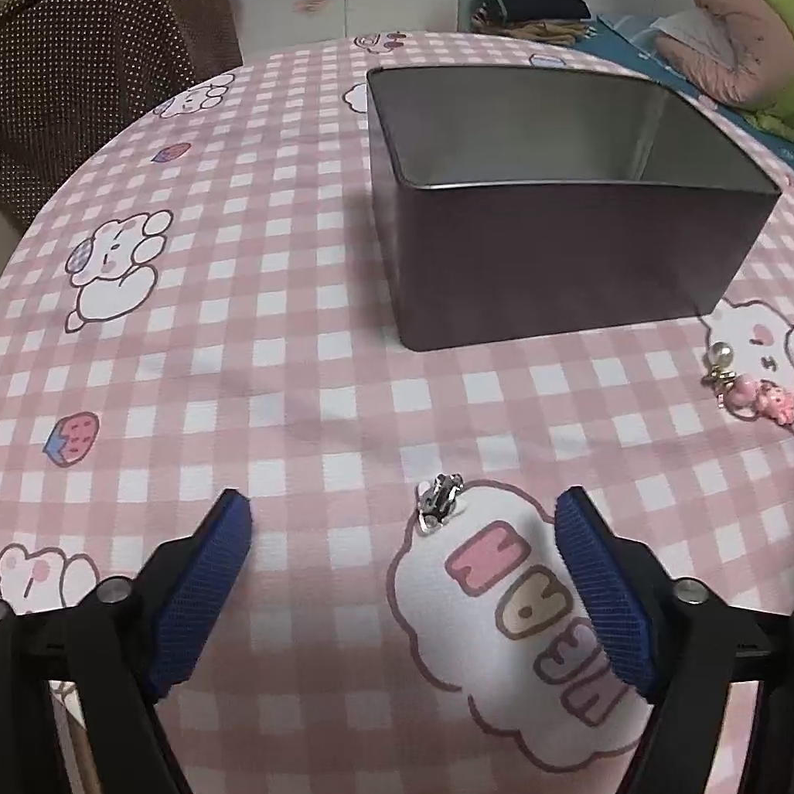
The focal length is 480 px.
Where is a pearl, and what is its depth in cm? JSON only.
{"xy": [723, 355], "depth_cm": 16.1}
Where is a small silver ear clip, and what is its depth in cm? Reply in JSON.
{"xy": [439, 502], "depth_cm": 13.9}
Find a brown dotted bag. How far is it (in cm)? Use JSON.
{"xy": [90, 61], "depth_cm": 52.1}
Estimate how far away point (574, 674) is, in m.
0.108
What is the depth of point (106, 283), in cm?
19.3
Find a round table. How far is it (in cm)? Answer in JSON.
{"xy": [190, 347], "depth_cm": 17.2}
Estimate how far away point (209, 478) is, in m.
0.142
